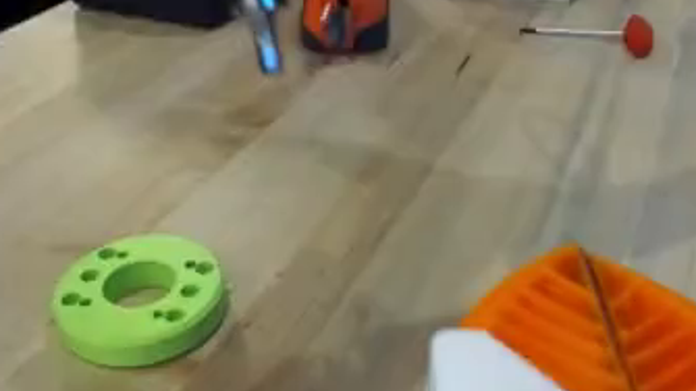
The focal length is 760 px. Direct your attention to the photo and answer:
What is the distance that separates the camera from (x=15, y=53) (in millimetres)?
707

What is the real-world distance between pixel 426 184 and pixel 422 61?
0.204 meters

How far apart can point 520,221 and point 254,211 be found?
0.173 meters

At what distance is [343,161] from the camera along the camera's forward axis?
0.549 meters

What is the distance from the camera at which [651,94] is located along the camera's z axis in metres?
0.637

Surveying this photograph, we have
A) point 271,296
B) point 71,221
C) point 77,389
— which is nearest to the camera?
point 77,389

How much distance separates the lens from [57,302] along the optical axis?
1.305 ft

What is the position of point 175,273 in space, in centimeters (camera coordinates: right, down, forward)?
(-9.4, 4.3, 41.9)

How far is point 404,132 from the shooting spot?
0.583 m

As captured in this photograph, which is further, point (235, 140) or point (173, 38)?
point (173, 38)

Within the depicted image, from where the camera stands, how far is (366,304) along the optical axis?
1.381ft

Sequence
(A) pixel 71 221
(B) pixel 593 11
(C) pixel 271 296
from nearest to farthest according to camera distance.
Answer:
(C) pixel 271 296
(A) pixel 71 221
(B) pixel 593 11

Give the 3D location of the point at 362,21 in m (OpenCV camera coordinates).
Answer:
(0.014, -0.152, 0.678)

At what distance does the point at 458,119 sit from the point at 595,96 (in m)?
0.127

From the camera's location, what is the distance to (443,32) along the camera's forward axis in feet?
2.457

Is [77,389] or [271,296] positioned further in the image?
[271,296]

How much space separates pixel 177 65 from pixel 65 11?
0.184m

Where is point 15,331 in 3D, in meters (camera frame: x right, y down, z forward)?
(-0.175, 0.072, 0.409)

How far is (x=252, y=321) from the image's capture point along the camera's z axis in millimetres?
411

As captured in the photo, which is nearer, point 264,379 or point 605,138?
point 264,379

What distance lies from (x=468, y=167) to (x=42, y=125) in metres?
0.324

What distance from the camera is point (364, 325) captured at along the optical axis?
40.8 cm

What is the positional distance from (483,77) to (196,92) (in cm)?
24.5
